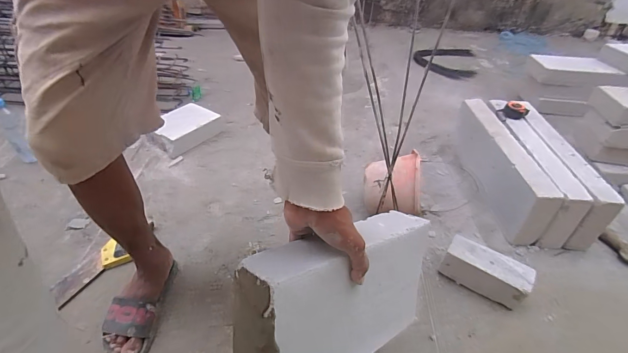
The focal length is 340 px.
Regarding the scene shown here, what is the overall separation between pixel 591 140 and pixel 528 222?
0.650m

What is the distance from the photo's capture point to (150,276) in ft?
2.622

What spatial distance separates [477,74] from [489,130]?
1.104 meters

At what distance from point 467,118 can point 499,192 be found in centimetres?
36.5

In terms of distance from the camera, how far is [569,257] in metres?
1.025

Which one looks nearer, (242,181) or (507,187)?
(507,187)

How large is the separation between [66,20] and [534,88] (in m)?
1.931

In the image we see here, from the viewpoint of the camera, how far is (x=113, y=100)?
1.705 feet

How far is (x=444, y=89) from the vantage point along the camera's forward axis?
81.45 inches

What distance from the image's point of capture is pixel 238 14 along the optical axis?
50.6 centimetres

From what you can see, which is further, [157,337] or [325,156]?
[157,337]

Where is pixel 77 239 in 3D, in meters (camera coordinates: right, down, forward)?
(-0.680, 0.180, 0.985)

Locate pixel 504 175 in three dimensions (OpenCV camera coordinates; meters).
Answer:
(0.603, -0.002, 1.081)

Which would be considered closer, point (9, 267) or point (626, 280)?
point (9, 267)

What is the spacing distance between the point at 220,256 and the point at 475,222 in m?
0.826

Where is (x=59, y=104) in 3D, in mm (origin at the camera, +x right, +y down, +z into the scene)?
(-343, -97, 461)

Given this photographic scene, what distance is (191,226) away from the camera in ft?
3.517

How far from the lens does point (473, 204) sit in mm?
1199

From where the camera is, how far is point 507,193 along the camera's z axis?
1.062 meters

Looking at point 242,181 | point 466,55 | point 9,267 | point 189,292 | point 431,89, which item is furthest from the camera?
point 466,55

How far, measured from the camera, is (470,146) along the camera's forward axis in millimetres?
1277

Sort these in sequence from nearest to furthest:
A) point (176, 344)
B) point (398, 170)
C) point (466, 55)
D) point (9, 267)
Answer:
point (9, 267), point (176, 344), point (398, 170), point (466, 55)

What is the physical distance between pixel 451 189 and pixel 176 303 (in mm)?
989
